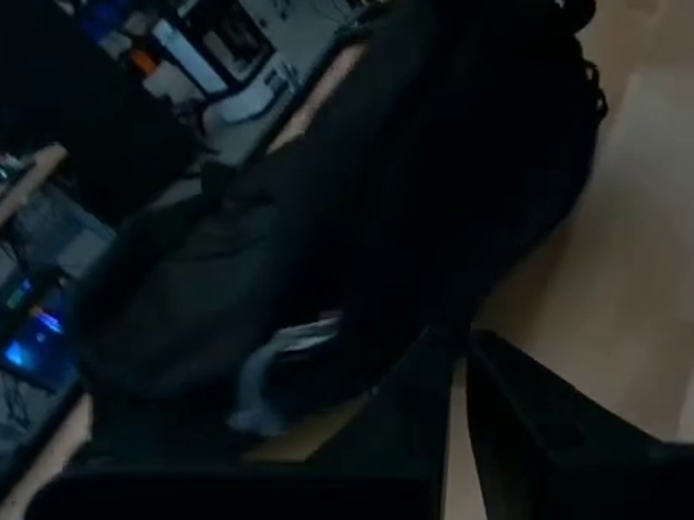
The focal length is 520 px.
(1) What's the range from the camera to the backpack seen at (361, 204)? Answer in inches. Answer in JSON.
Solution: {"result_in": 9.9}
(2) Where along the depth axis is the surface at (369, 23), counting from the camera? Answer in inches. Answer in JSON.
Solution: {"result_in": 30.2}
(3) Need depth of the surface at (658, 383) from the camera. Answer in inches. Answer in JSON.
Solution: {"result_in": 9.6}
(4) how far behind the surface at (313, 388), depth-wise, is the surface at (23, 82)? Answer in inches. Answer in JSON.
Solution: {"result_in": 103.0}
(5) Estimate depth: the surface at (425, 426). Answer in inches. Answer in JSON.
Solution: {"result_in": 2.5}
